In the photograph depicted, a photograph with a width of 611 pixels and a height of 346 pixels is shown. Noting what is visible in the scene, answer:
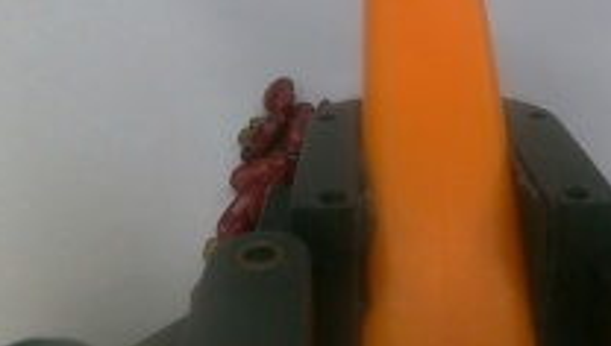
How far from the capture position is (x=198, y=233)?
0.16 meters

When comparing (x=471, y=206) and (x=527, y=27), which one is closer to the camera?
(x=471, y=206)

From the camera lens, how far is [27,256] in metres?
0.16

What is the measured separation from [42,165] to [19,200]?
0.035ft

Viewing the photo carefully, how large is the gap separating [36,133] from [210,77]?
4.8cm

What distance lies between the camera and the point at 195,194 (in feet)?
0.55

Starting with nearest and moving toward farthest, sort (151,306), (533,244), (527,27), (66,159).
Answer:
1. (533,244)
2. (151,306)
3. (66,159)
4. (527,27)

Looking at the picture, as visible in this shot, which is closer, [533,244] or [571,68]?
[533,244]

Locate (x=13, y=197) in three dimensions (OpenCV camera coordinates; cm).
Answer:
(-7.2, 0.6, 16.8)

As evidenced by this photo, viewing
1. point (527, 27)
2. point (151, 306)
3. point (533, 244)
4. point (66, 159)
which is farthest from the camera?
point (527, 27)

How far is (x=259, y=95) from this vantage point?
182 millimetres

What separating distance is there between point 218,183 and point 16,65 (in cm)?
7.3

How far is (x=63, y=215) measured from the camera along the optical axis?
6.48 inches

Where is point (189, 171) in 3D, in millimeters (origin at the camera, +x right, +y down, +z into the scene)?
(-30, -1, 170)

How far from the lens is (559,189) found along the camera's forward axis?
0.240 feet

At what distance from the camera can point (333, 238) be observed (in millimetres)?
76

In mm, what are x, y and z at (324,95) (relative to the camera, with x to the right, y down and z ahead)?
(6, -22, 182)

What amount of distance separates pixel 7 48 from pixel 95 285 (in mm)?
83

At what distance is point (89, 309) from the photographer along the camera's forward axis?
15.3 centimetres

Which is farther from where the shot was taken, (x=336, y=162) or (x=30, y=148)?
(x=30, y=148)

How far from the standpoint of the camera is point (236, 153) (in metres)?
0.17

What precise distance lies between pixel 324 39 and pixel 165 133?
55 millimetres

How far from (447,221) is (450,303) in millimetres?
10
